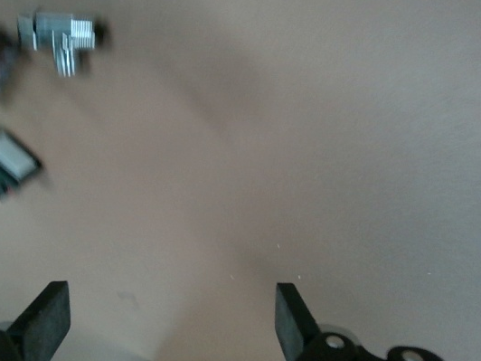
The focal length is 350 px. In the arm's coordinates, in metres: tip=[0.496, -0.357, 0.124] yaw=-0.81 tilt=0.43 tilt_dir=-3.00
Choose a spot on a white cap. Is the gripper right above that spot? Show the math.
White cap: pixel (6, 160)
Where the gripper would land: (222, 180)
Offset right in the image ≈ -0.185 m
Offset up in the image ≈ 0.009 m
Image right, in the arm's axes = (cos(yaw), sin(yaw)) = (cos(-0.81), sin(-0.81)) = (0.689, -0.724)
Image up, in the arm's axes = (-sin(yaw), cos(yaw)) = (0.724, 0.689)
Move = offset right × image right + offset up × image up = -0.185 × (0.689, -0.724) + 0.009 × (0.724, 0.689) = (-0.121, 0.140) m
Target = tip + move = (0.496, -0.357) + (-0.121, 0.140) = (0.375, -0.217) m
Length of the move = √((-0.121)² + 0.140²) = 0.185 m
Lined up (within 0.02 m)? 0.185 ≥ 0.02, so no
